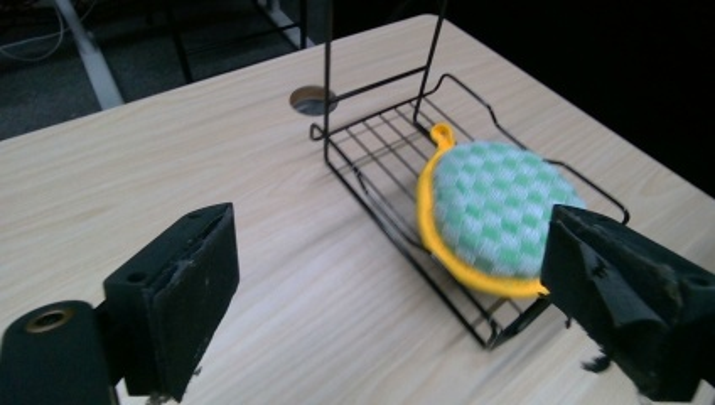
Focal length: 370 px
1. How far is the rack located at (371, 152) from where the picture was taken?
33.9 cm.
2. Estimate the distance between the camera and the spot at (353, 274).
26.6 cm.
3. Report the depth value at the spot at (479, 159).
26.1 cm.
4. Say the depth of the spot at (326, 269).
26.7 cm.
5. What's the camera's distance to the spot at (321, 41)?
147.0 cm.
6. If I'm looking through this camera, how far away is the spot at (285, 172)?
31.7 cm.
